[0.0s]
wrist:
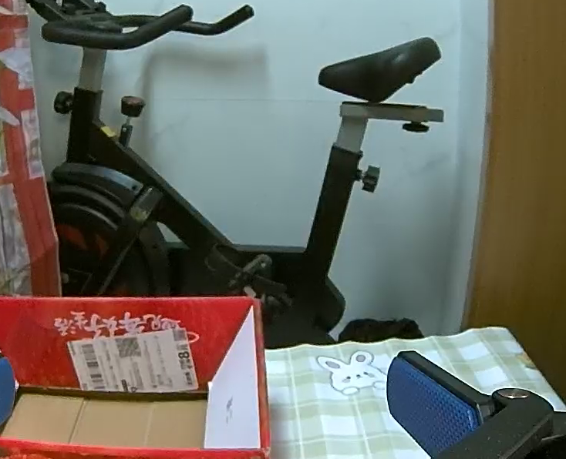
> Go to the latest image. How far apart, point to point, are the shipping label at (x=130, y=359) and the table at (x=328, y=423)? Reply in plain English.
The distance is about 221 millimeters.
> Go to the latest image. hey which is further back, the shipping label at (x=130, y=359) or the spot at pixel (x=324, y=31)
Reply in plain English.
The spot at pixel (x=324, y=31) is farther.
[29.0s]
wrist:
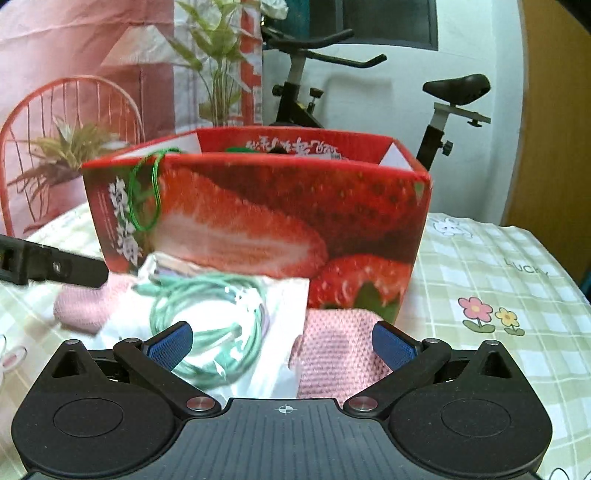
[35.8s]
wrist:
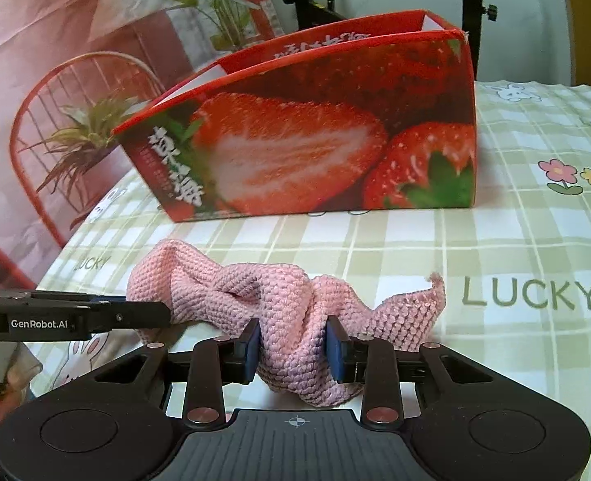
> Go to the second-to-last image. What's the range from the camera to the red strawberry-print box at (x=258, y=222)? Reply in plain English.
I'd say 184 millimeters.
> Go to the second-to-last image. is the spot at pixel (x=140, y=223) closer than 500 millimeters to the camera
yep
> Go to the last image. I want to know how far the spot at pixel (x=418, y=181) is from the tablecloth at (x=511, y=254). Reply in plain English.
About 83 millimeters.
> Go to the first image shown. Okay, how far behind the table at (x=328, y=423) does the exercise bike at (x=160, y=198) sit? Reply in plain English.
Approximately 683 millimeters.
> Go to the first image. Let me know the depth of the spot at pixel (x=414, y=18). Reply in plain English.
Approximately 1287 millimeters.
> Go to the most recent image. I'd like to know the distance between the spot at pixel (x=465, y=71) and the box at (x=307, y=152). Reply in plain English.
Approximately 122 millimeters.
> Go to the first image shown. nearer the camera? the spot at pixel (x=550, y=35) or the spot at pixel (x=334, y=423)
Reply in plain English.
The spot at pixel (x=334, y=423) is in front.
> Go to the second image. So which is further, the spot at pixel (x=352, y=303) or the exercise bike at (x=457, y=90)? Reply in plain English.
The exercise bike at (x=457, y=90) is further.
